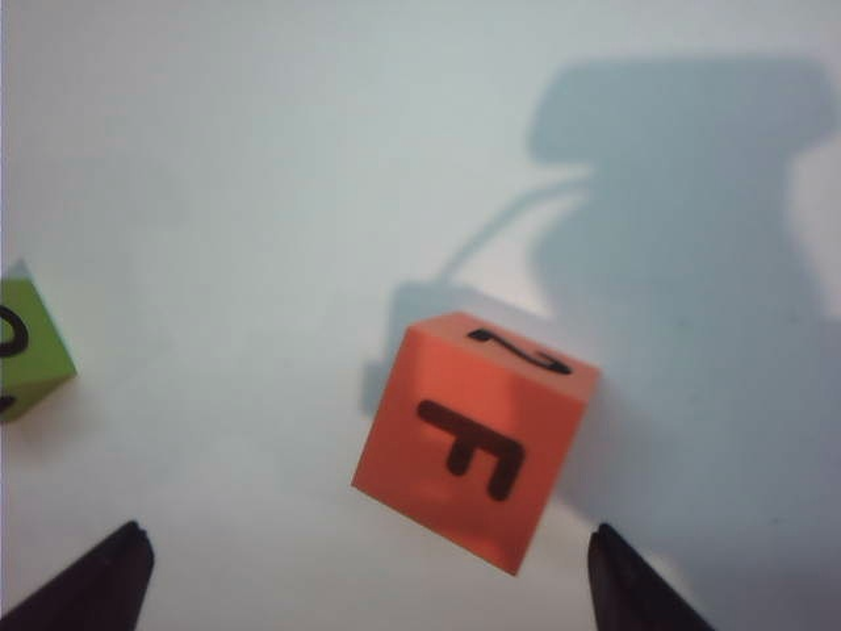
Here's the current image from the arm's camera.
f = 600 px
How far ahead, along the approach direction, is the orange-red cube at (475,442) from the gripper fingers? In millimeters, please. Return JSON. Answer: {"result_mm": 53}
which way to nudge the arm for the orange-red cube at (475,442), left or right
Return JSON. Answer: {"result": "right"}
